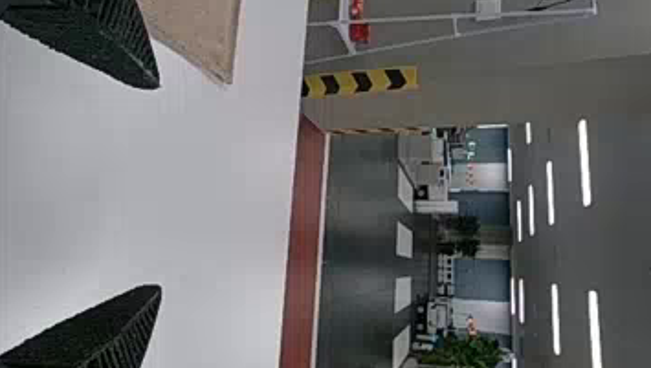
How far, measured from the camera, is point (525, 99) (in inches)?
91.07

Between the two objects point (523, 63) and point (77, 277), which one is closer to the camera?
point (77, 277)

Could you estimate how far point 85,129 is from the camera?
0.26 meters

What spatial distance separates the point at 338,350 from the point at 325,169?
1.63 metres

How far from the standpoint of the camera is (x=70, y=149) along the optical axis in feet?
0.82

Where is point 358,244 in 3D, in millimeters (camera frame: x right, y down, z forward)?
(345, 636, 4191)

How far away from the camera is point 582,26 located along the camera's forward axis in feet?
6.29

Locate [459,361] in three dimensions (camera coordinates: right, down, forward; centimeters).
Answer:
(270.4, 359.9, 804.8)

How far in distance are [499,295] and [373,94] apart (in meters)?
9.45

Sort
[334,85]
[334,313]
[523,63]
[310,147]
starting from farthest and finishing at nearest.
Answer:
[334,313] > [310,147] > [334,85] > [523,63]

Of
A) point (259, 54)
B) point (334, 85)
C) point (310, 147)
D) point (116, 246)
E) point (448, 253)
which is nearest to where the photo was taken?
point (116, 246)

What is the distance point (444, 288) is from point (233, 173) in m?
11.11

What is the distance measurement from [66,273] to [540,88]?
2406mm

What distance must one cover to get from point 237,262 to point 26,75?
0.27m

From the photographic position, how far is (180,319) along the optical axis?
1.134 feet

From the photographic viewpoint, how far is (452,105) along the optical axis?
244.0 centimetres

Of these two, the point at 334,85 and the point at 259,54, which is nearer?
the point at 259,54

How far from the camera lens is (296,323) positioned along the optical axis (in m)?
2.62

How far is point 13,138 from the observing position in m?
0.22

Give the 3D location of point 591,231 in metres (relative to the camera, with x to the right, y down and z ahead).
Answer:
(3.627, 0.652, 5.459)

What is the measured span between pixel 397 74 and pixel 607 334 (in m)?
4.65

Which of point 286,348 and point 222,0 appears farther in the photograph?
point 286,348

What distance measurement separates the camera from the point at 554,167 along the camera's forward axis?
7429 mm
